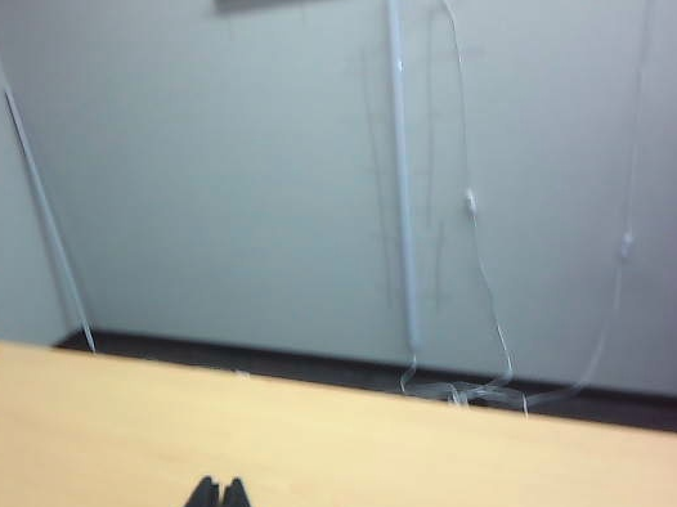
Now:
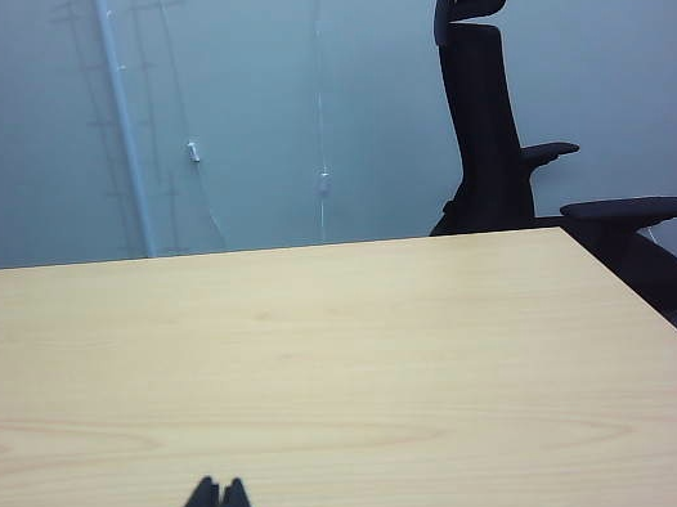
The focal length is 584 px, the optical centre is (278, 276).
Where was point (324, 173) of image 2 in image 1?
[628, 237]
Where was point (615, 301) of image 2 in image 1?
out of view
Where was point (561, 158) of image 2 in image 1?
out of view
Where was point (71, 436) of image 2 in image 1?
out of view
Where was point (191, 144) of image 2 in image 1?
[470, 196]
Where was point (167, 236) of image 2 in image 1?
[430, 284]
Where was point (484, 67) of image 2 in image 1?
out of view
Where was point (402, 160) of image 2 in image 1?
out of view
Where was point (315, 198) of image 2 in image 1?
[611, 264]
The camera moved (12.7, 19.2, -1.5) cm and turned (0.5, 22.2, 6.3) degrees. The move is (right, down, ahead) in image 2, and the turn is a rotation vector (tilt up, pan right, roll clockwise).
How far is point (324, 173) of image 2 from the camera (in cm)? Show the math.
In image 1: (628, 237)
Lens distortion: small
Corrected for the turn = (628, 237) rotated by (-0.5, -22.2, -6.3) degrees = (363, 225)
Parallax in y = 225 - 173 = 52 px
Pixels from centre = 225 - 276 = -51 px
Depth = (focal length · move down - pixels from centre · move ahead) / parallax = (584 · 19.2 - (-51) · (-1.5)) / 52 = (11212.8 - 76.5) / 52 = 11136.3 / 52 = 214.2 cm
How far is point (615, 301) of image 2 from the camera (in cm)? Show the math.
In image 1: out of view, so can't triangulate
Depth by eye ≈ 54.4 cm
